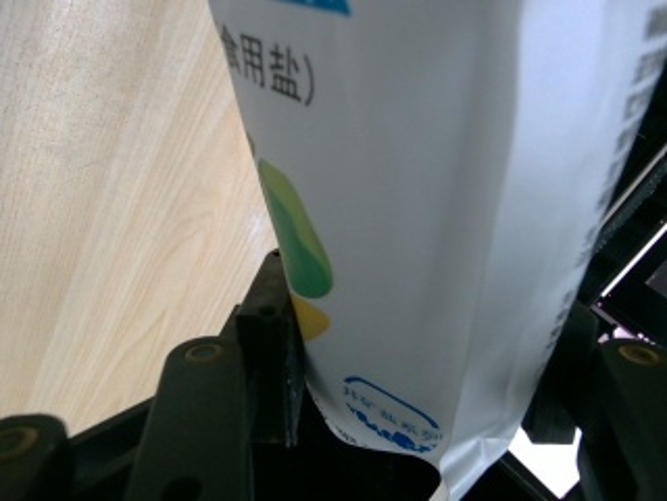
Question: Is the white bag at (411, 209) more remote from the camera than the surface at (282, 406)?
A. No
B. Yes
Answer: A

Question: which is nearer, the surface at (78, 67) or the surface at (430, 422)
A. the surface at (430, 422)
B. the surface at (78, 67)
Answer: A

Question: What depth does the camera see the surface at (40, 42) at?
A. 0.161m
B. 0.060m
C. 0.098m
D. 0.036m
Answer: A

Question: How far is the surface at (455, 420) from where the picture was taken?
A. 0.074m
B. 0.049m
Answer: A

